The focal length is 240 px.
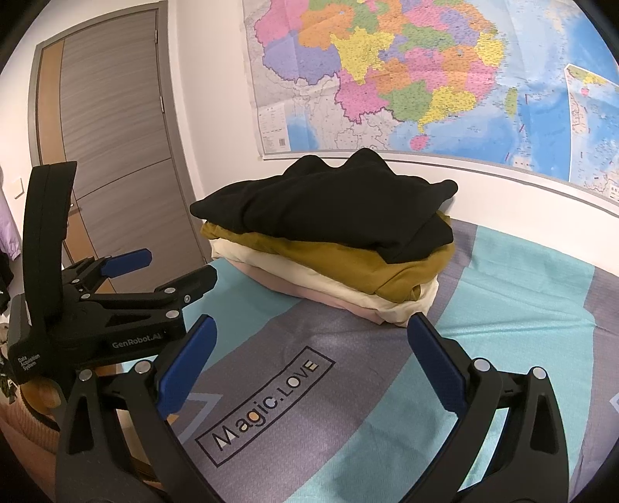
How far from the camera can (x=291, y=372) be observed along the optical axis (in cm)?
22.9

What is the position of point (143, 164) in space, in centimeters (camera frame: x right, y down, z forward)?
(-89.3, -47.8, 96.2)

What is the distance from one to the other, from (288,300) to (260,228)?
0.108 meters

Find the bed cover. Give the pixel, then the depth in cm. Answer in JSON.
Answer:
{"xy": [503, 294], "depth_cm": 25.1}

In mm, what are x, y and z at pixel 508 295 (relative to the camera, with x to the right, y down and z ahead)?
(277, 57, 246)

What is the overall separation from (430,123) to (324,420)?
1.409 ft

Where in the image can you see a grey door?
(115, 135)

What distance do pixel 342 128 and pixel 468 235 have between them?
0.325 meters

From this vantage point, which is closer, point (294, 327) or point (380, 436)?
point (380, 436)

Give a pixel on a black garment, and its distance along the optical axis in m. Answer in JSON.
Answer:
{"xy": [328, 204], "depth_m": 0.275}

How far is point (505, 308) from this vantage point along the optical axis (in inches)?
9.15

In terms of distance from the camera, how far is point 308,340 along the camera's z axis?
0.857 feet

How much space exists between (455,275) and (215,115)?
0.981m

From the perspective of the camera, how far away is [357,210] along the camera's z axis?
26.2cm

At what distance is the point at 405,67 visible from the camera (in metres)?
0.282

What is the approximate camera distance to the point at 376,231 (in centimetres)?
24.7

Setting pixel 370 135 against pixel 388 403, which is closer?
pixel 388 403

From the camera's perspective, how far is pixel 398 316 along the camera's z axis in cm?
25.0

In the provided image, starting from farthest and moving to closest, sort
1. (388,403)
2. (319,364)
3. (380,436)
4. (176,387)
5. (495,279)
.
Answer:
(495,279), (319,364), (388,403), (380,436), (176,387)

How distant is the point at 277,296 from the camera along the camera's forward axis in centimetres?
34.1
